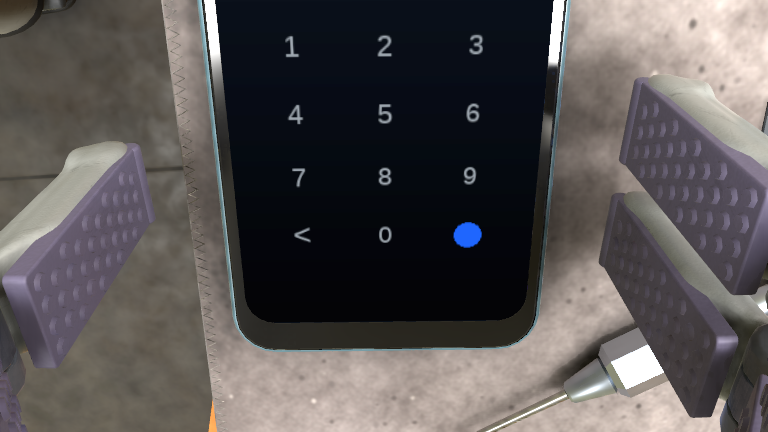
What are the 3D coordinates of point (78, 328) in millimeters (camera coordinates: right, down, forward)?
(-51, 19, 107)

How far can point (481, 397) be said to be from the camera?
178 mm

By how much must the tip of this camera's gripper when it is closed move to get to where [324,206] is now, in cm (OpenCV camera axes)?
(-1.3, 0.2, 1.6)

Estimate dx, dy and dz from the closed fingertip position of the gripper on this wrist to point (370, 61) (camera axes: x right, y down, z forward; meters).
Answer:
(-0.002, -0.028, 0.003)

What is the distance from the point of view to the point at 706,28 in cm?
14.1

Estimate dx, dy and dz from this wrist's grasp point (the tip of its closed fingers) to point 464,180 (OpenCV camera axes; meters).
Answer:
(0.019, -0.004, 0.014)

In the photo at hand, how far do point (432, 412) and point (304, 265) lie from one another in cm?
6.1

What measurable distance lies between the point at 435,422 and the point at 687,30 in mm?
119

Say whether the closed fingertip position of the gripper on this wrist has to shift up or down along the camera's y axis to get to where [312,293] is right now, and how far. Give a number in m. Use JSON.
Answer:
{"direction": "down", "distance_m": 0.023}

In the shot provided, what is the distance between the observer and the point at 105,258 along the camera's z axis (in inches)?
4.62

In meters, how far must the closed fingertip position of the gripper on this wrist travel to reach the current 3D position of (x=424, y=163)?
0.017

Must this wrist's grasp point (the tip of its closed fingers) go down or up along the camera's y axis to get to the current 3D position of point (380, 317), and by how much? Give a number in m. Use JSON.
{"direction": "down", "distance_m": 0.029}

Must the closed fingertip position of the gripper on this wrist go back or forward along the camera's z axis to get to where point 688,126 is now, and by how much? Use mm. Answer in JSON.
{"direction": "back", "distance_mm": 24}

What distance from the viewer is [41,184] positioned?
0.955m

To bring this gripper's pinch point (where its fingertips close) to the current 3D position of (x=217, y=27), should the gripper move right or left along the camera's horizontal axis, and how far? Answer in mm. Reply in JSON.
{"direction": "left", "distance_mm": 34}

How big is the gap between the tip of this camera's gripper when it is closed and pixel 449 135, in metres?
0.022

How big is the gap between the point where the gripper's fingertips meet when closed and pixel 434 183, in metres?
0.018

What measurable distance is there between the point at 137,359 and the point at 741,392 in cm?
110.4

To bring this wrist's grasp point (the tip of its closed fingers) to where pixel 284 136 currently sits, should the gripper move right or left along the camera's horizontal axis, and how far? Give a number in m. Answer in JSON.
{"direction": "left", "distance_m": 0.021}

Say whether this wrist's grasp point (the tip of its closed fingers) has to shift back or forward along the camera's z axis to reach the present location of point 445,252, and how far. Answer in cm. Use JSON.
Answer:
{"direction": "forward", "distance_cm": 2.0}
